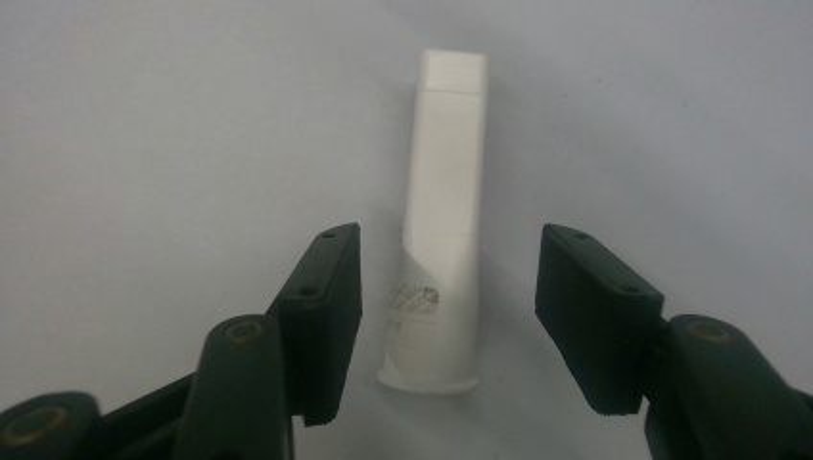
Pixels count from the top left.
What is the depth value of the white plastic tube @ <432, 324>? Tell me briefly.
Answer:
About 10.1cm.
